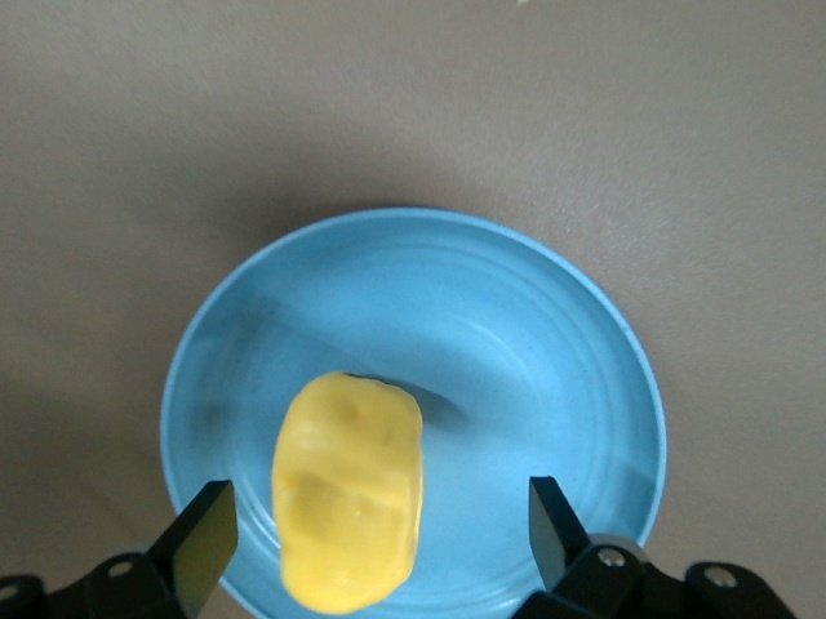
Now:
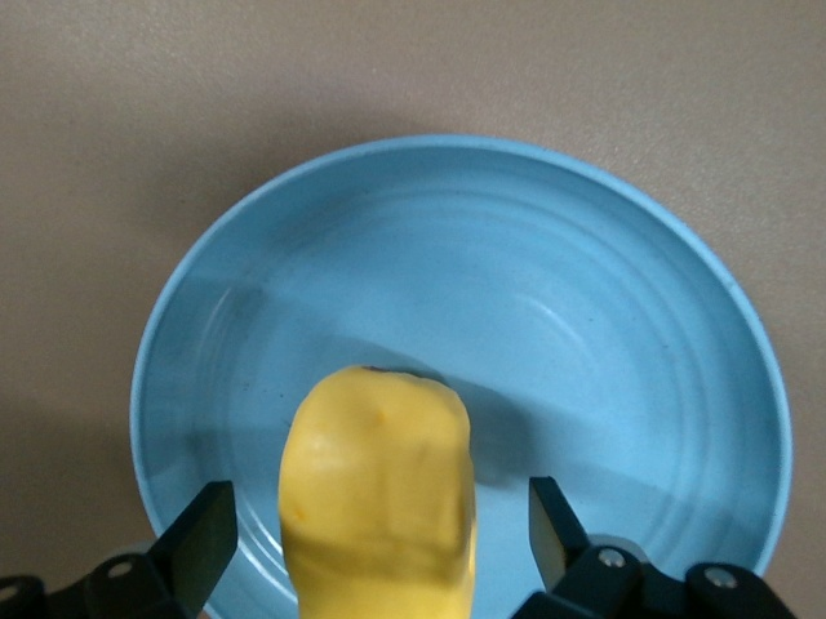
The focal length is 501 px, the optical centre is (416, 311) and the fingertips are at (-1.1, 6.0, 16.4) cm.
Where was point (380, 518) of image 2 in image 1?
[351, 485]
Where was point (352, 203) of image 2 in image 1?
[350, 249]
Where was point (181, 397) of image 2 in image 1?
[203, 395]
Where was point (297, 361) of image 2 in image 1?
[296, 368]
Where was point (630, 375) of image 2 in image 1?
[558, 392]
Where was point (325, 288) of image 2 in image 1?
[323, 312]
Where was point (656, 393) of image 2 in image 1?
[577, 406]
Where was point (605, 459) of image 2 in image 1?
[537, 453]
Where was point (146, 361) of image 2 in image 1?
[178, 369]
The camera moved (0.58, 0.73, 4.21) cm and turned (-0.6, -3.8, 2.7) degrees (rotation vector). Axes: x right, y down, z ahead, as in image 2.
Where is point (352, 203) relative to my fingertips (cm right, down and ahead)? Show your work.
In image 1: (350, 249)
Lens distortion: small
Without the rotation = (350, 249) rotated by (0.6, 3.8, -2.7) degrees = (381, 246)
Shift in y = 246 - 203 = 43 px
Pixels from centre = 246 - 311 = -65 px
Depth = (focal length × move down - pixels from centre × move ahead) / shift = (501 × 0.73 - (-65) × 4.21) / 43 = (365.73 - (-273.65)) / 43 = 639.38 / 43 = 14.9 cm
Right of the camera = (x - centre x) × depth / focal length = (352 - 416) × 14.9 / 501 = -1.9 cm
Down from the camera = (y - centre y) × depth / focal length = (203 - 311) × 14.9 / 501 = -3.2 cm
From the fingertips = (right, down, depth) - fingertips = (-1.9, -3.2, 14.9) - (-1.1, 6.0, 16.4) = (-0.8, -9.2, -1.5) cm
Would the fingertips close on that exact spot? no
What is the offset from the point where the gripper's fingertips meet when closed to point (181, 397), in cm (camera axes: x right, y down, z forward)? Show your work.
In image 1: (203, 395)
Lens distortion: small
Without the rotation = (203, 395) rotated by (0.6, 3.8, -2.7) degrees = (245, 396)
Shift in x = 245 - 181 = 64 px
Pixels from centre = 245 - 416 = -171 px
Depth = (focal length × move right - pixels from centre × move ahead) / shift = (501 × 0.58 - (-171) × 4.21) / 64 = (290.58 - (-719.91)) / 64 = 1010.49 / 64 = 15.8 cm
Right of the camera = (x - centre x) × depth / focal length = (181 - 416) × 15.8 / 501 = -7.4 cm
Down from the camera = (y - centre y) × depth / focal length = (397 - 311) × 15.8 / 501 = 2.7 cm
From the fingertips = (right, down, depth) - fingertips = (-7.4, 2.7, 15.8) - (-1.1, 6.0, 16.4) = (-6.3, -3.3, -0.6) cm
Would the fingertips close on that exact spot? no
